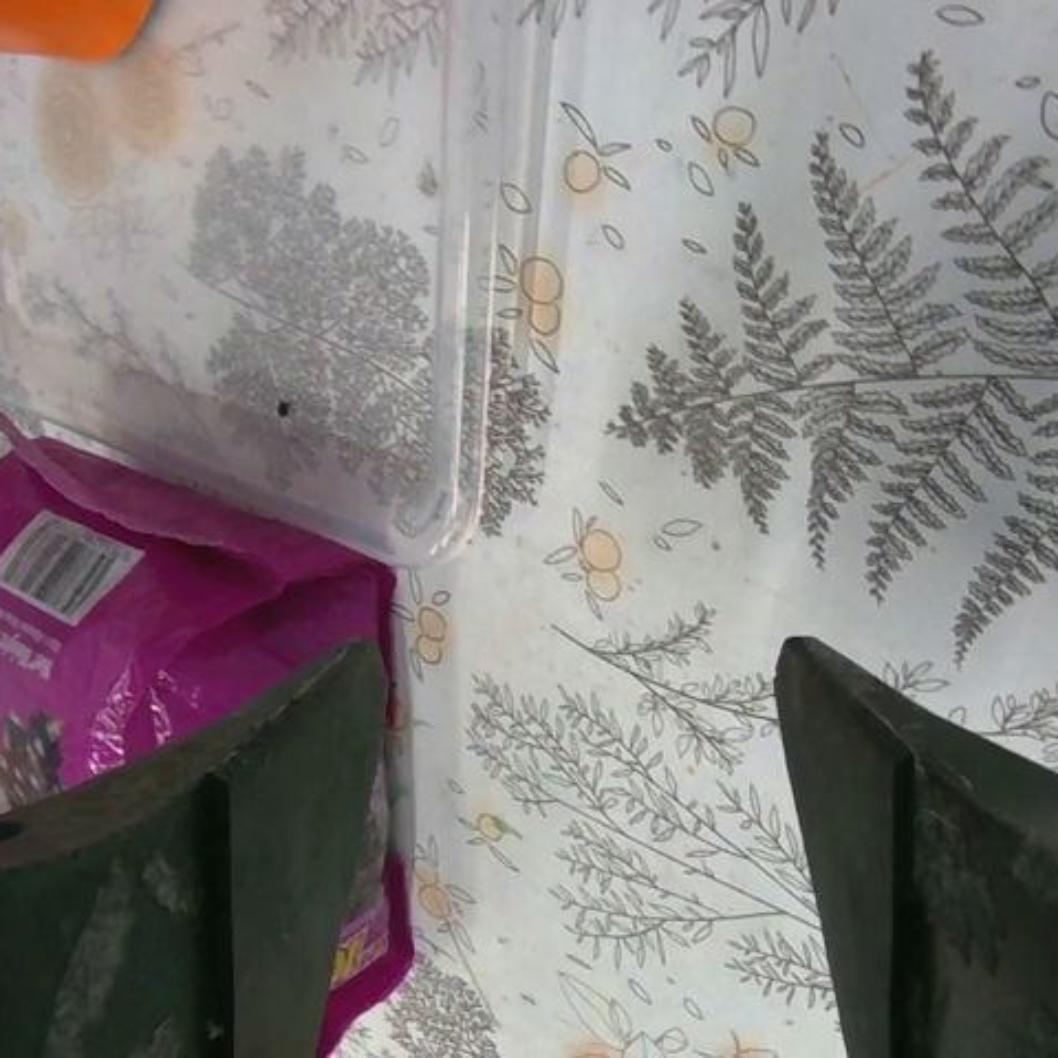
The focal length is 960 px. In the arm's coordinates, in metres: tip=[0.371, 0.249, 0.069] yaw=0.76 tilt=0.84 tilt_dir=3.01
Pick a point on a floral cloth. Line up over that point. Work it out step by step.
Floral cloth: at (999, 380)
Going straight down, the gripper lands at: (744, 570)
Gap right in the image: about 0.046 m
Gap up in the image: about 0.041 m
Image right, in the arm's axes = (cos(yaw), sin(yaw)) = (cos(0.76), sin(0.76)) = (0.725, 0.689)
Image up, in the arm's axes = (-sin(yaw), cos(yaw)) = (-0.689, 0.725)
Move = gap right * image right + gap up * image up = 0.046 * (0.725, 0.689) + 0.041 * (-0.689, 0.725) = (0.005, 0.061) m
Goal = tip + move = (0.371, 0.249) + (0.005, 0.061) = (0.376, 0.310) m
Length of the move = sqrt(0.005^2 + 0.061^2) = 0.061 m
Lined up to begin with (within 0.02 m)? 0.061 >= 0.02, so no
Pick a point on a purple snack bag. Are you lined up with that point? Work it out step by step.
Purple snack bag: at (137, 600)
Going straight down, the gripper lands at: (744, 570)
Gap right in the image: about -0.124 m
Gap up in the image: about -0.013 m
Image right, in the arm's axes = (cos(yaw), sin(yaw)) = (cos(0.76), sin(0.76)) = (0.725, 0.689)
Image up, in the arm's axes = (-sin(yaw), cos(yaw)) = (-0.689, 0.725)
Move = gap right * image right + gap up * image up = -0.124 * (0.725, 0.689) + (-0.013) * (-0.689, 0.725) = (-0.081, -0.095) m
Goal = tip + move = (0.371, 0.249) + (-0.081, -0.095) = (0.290, 0.154) m
Length of the move = sqrt((-0.081)^2 + (-0.095)^2) = 0.125 m
Lined up (within 0.02 m)? 0.125 >= 0.02, so no
